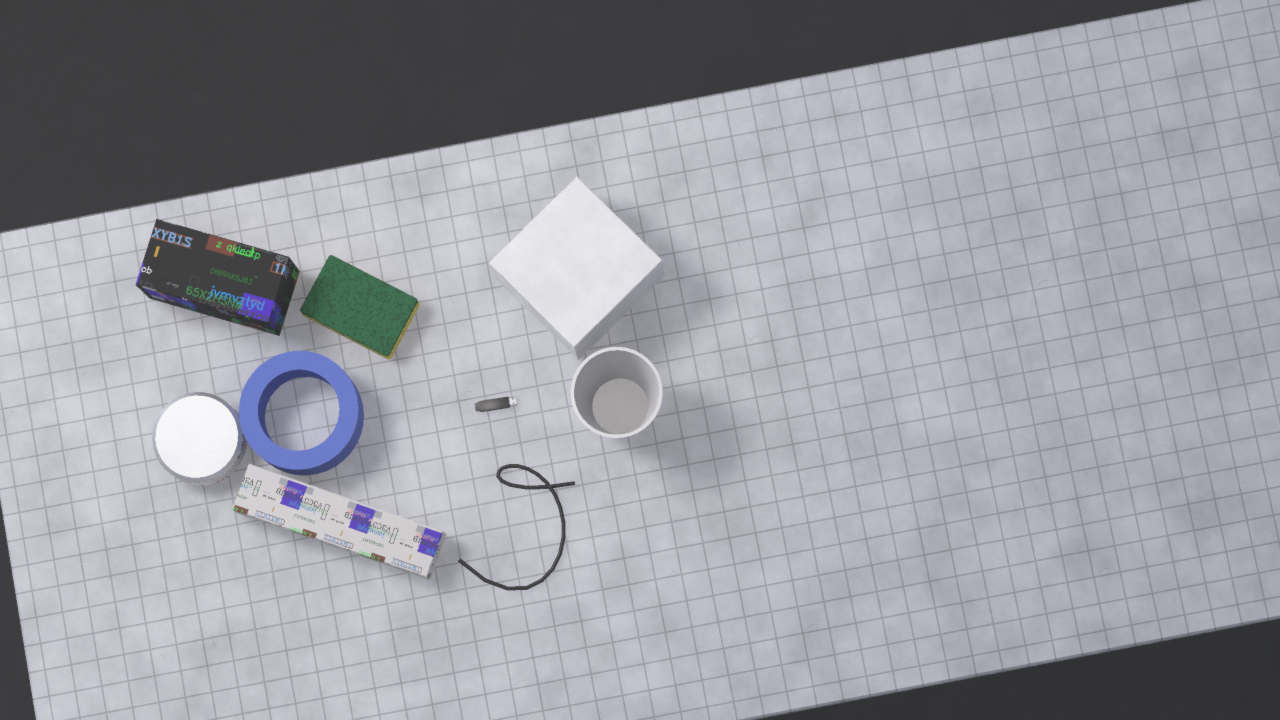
Query: Depth estimate for the sponge at pixel (360, 307), please. Report lengths in centimetres.
Result: approx. 317 centimeters
Query: Please verify whether the lens is less than 100 centimeters from the can at pixel (199, 438).
Result: no
Query: Quick one: point (1016, 710) nearer the lens than the plug at pixel (495, 404)?
Result: no
Query: More than 200 centimeters between the camera and the box at pixel (217, 277)?
Result: yes
Query: What is the distance between the camera and point (322, 471)? Report lengths in centimetres.
Result: approx. 316 centimeters
Query: Along the viewing direction, how far away is point (627, 362)? Report lengths in centimetres.
Result: approx. 311 centimeters
Query: Estimate, in the real 3D scene, the distance from the plug at pixel (495, 404) to the can at pixel (199, 438). Report lengths in centimetres.
Result: approx. 28 centimeters
